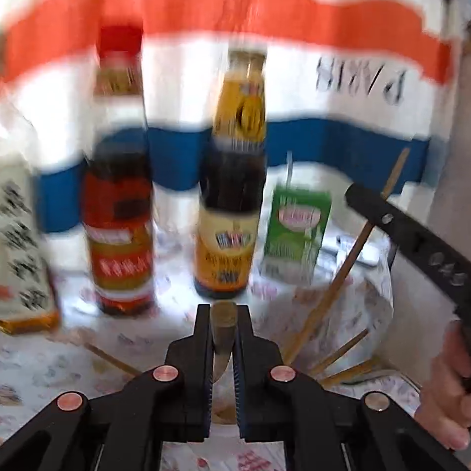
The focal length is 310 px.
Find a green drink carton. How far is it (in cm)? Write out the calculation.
Pixel: (299, 217)
Opposite edges: (267, 231), (322, 240)
Apparent size = √((322 - 267)² + (240 - 231)²) = 56 px
Actual size ≈ 6.3 cm
Distance = focal length · actual size / apparent size = 310 · 6.3 / 56 = 34.9 cm
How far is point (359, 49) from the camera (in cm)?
25.0
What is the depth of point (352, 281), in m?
0.38
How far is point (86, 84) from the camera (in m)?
0.20
